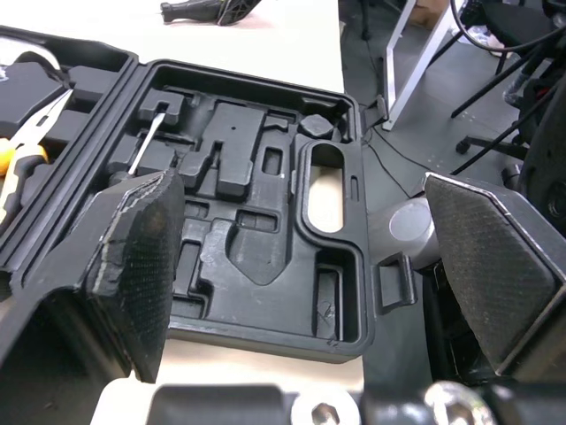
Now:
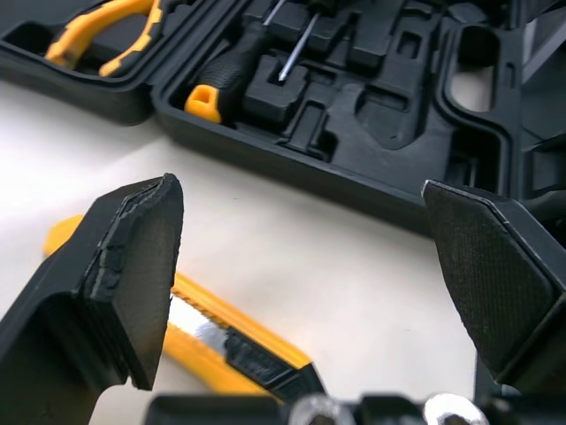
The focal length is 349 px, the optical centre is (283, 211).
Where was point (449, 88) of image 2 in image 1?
[306, 212]
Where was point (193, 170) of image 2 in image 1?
hidden
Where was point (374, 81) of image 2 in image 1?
[244, 205]
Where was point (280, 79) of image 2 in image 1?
hidden
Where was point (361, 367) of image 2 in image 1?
out of view
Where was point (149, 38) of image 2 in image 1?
[5, 213]
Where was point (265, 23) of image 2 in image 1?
[132, 169]
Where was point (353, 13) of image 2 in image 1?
[216, 142]
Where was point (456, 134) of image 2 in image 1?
[319, 254]
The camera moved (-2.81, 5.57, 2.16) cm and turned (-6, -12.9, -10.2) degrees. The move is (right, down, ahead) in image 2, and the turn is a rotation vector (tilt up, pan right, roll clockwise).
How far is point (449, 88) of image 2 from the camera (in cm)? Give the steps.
In image 1: (306, 212)
Lens distortion: small
Corrected for the turn = (306, 212) rotated by (6, 12.9, 10.2) degrees = (390, 186)
Shift in y = 186 - 88 = 98 px
Pixels from centre = 186 - 211 = -25 px
Depth = (focal length * move down - pixels from centre * move ahead) / shift = (349 * 5.57 - (-25) * 2.16) / 98 = (1943.93 - (-54)) / 98 = 1997.93 / 98 = 20.4 cm
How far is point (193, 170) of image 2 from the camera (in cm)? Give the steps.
In image 1: hidden, so can't triangulate
Estimated depth: about 19.2 cm
